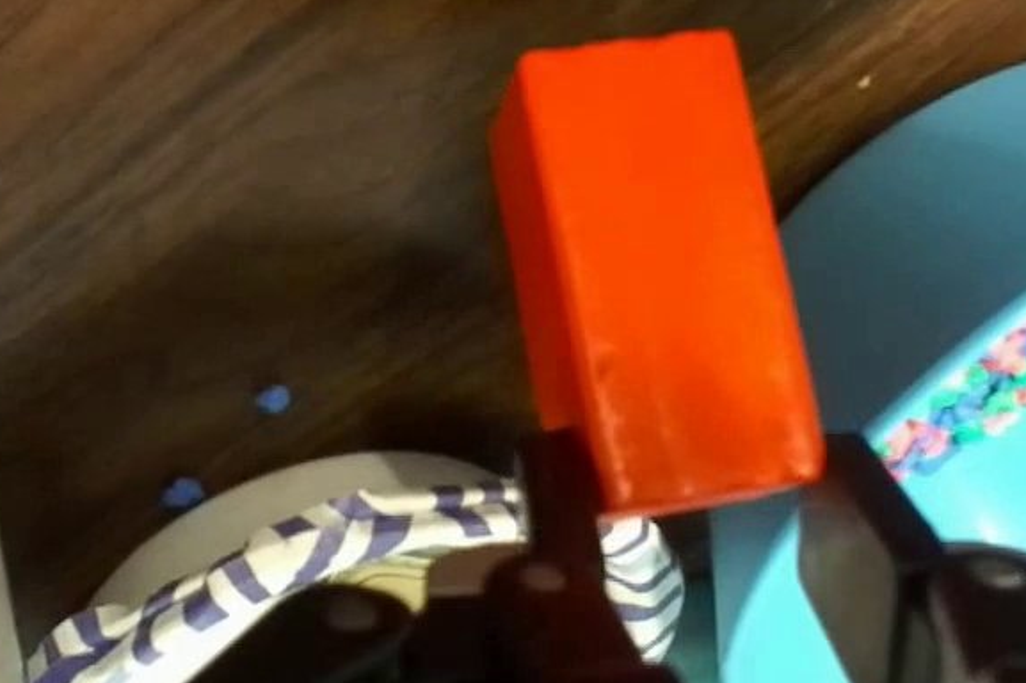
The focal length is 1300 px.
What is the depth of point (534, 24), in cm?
20.3
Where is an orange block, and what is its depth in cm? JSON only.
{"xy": [649, 276], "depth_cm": 16.3}
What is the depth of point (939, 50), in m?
0.242
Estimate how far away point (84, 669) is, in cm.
21.1
